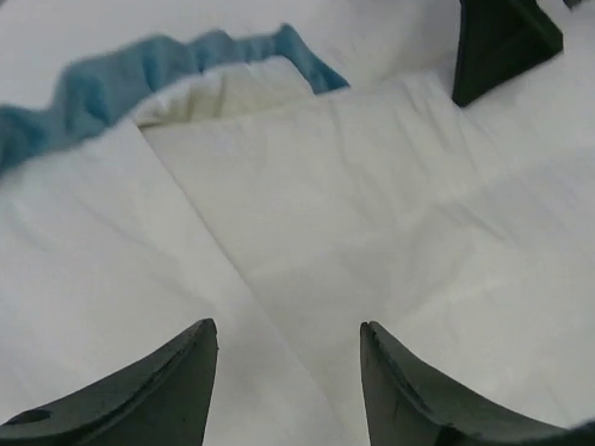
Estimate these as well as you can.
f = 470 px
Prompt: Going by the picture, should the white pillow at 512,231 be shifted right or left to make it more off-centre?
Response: Right

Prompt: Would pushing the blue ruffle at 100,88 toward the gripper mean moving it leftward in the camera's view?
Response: No

